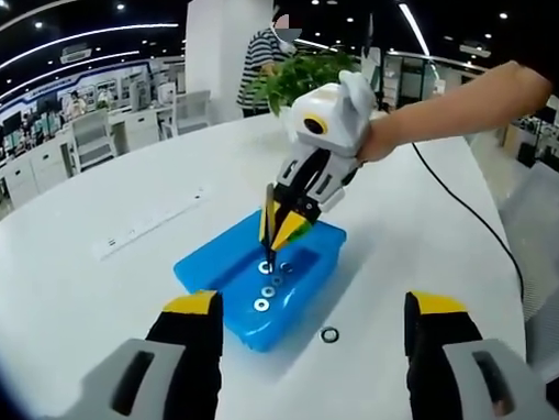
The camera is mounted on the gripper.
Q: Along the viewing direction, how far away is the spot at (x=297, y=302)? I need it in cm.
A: 21.3
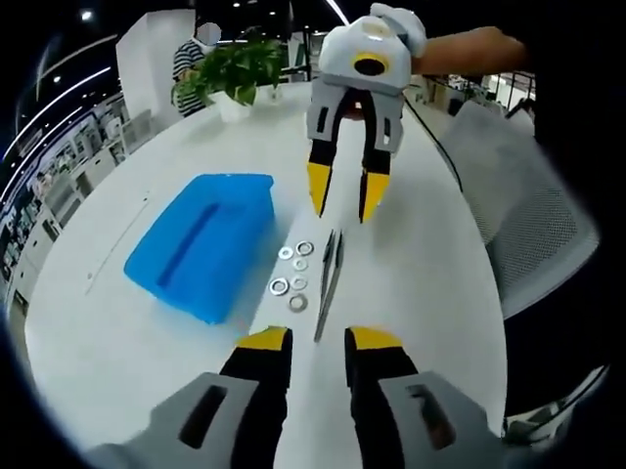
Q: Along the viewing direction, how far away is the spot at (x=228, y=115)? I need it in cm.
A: 58.8
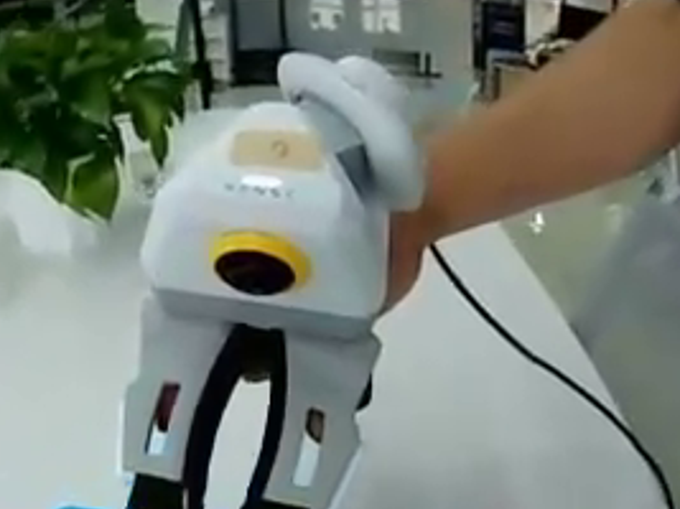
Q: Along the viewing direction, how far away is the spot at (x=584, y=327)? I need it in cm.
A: 52.5
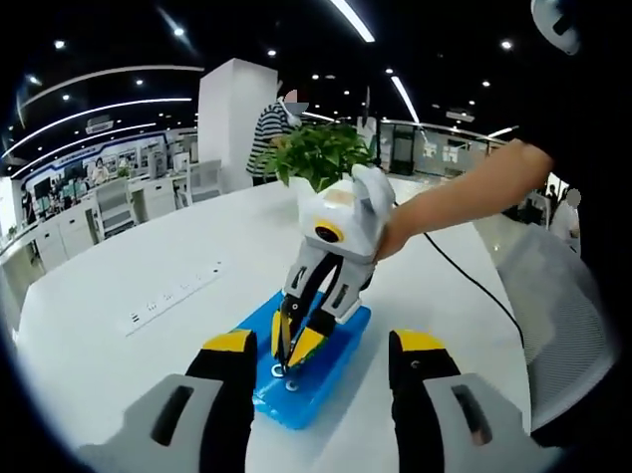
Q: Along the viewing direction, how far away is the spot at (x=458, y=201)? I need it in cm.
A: 20.6
